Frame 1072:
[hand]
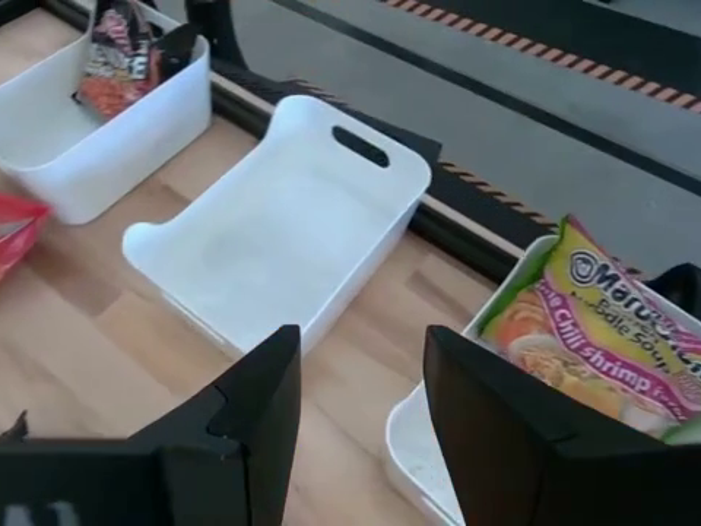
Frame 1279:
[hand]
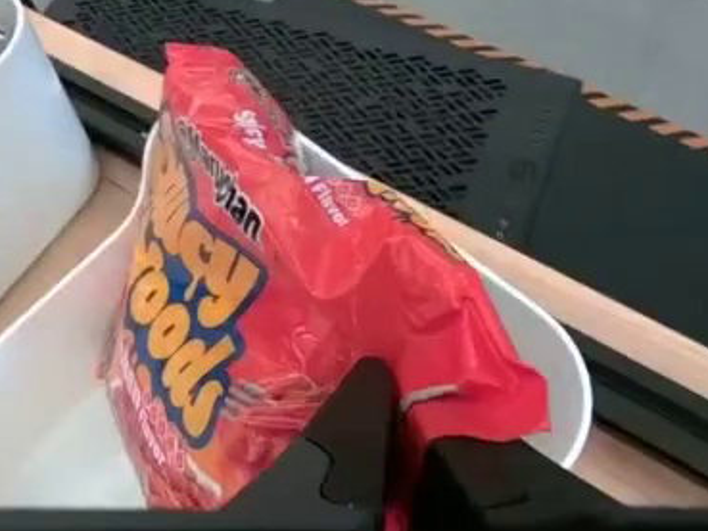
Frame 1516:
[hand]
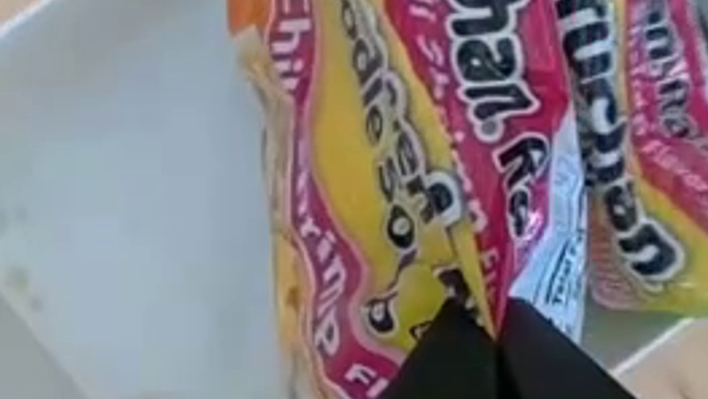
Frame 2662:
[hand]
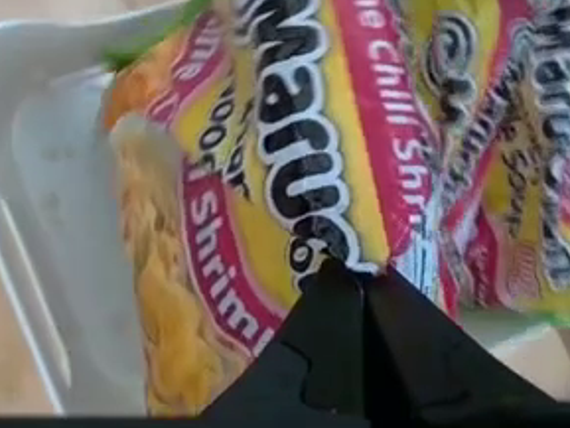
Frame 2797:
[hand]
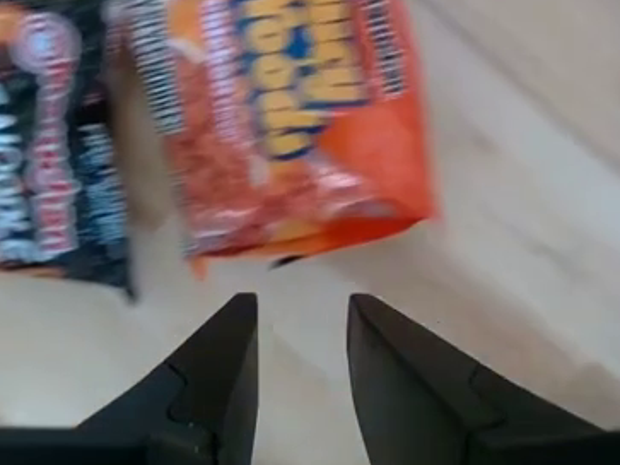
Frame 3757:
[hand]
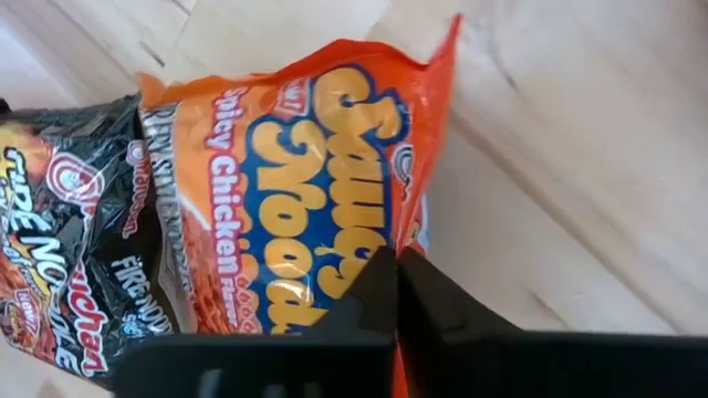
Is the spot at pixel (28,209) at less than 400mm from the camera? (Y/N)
Y
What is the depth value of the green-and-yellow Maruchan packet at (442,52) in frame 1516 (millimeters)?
111mm from the camera.
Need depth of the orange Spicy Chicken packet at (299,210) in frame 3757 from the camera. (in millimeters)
Around 108mm.
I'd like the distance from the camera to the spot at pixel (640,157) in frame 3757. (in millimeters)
Around 112mm.
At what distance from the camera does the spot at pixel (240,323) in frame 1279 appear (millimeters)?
Approximately 128mm.
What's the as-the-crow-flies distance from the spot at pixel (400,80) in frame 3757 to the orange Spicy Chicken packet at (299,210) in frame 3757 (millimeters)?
Estimated: 48mm.
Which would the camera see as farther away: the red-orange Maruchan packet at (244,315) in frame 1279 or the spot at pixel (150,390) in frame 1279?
That would be the spot at pixel (150,390) in frame 1279.
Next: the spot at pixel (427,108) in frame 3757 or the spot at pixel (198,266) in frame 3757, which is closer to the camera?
The spot at pixel (427,108) in frame 3757 is closer.
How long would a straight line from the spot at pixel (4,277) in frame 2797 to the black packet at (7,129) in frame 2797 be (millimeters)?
Around 93mm.
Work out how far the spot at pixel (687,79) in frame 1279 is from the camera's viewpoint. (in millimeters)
About 1318mm from the camera.
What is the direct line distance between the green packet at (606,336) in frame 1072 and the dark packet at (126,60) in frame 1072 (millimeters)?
Looks like 420mm.
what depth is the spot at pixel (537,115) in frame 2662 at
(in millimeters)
About 173mm from the camera.
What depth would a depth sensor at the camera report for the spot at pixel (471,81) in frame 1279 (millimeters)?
Somewhere near 622mm.
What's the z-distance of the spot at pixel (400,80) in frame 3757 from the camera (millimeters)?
100mm.
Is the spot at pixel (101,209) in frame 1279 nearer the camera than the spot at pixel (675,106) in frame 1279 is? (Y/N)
Y
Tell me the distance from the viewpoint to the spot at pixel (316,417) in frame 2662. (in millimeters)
Close to 59mm.
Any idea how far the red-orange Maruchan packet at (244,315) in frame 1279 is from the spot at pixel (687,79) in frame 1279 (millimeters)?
About 1447mm.
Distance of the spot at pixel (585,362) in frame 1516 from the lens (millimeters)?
Somewhere near 84mm.
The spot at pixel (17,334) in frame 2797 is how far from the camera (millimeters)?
About 275mm from the camera.
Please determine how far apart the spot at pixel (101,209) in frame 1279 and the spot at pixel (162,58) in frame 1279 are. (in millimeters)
I get 452mm.
